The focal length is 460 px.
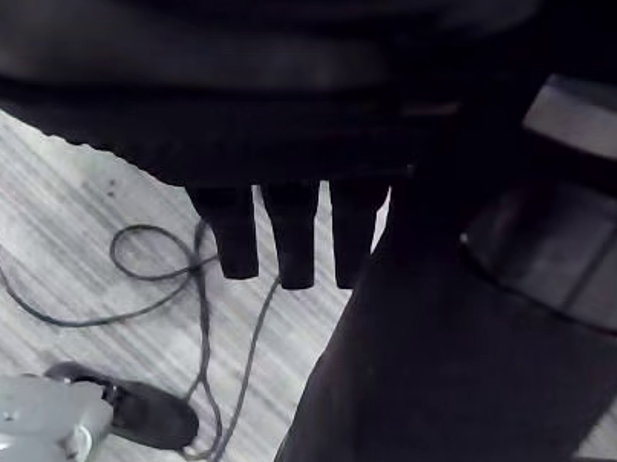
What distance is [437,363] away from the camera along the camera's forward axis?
58mm

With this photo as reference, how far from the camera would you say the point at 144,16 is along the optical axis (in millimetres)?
57

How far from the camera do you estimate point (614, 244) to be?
0.046 meters

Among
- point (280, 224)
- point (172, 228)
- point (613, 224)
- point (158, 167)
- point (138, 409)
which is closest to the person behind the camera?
point (613, 224)

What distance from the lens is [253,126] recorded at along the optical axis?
7.1cm

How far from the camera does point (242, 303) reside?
65.9 centimetres

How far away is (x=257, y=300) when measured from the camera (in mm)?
667

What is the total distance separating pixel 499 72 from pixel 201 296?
626 millimetres

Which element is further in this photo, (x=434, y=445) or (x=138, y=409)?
(x=138, y=409)

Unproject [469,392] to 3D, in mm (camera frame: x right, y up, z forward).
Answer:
(21, -21, 56)

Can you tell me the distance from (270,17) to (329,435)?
0.059 meters

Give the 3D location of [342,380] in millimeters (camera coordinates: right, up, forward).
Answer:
(5, -23, 69)

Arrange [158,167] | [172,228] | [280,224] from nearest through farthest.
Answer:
[158,167]
[280,224]
[172,228]

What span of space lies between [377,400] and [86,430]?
17.40 inches

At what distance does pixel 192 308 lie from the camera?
2.091 feet

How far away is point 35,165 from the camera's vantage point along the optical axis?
637 mm

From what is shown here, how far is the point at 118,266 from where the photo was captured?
0.627 meters

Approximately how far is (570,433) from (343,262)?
10.2 cm

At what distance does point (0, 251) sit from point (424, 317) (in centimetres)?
67.0

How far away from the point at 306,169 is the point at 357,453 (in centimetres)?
4.9

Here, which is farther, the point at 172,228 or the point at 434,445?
the point at 172,228

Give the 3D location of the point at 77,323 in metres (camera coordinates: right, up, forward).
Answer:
(-0.294, -0.120, 0.594)

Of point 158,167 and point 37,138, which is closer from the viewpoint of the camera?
point 158,167
